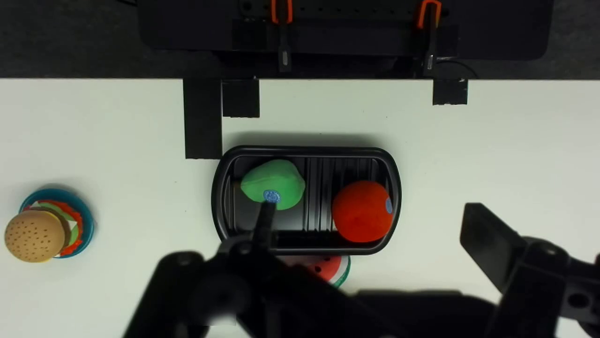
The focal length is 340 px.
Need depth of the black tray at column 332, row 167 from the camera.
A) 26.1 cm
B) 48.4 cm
B
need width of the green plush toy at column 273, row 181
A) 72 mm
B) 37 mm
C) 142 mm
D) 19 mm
A
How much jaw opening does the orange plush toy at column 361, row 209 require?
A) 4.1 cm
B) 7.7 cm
B
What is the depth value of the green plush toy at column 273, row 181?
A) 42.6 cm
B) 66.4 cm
A
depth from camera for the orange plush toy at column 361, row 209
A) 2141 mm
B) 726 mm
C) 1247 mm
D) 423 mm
D
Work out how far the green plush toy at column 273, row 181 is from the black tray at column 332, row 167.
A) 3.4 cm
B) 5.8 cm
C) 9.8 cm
C
